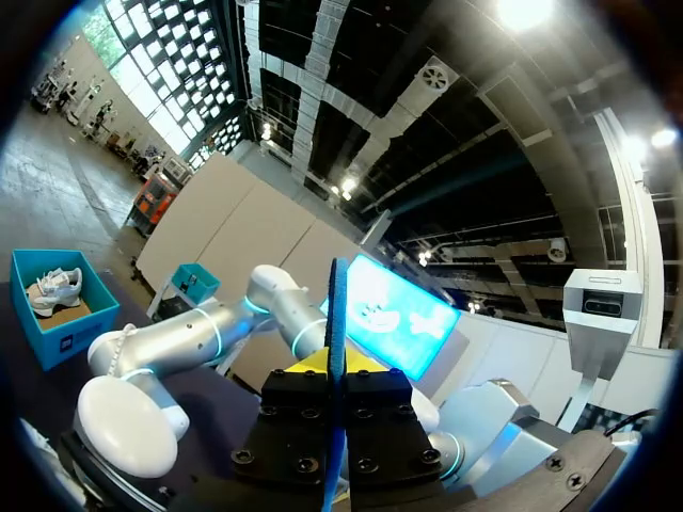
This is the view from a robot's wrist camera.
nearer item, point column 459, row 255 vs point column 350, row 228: point column 459, row 255
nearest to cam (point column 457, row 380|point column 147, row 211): point column 457, row 380
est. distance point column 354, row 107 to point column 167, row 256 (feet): 16.8
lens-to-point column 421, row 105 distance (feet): 12.0
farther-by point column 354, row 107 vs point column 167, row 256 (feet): 8.7
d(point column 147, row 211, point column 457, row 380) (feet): 18.2
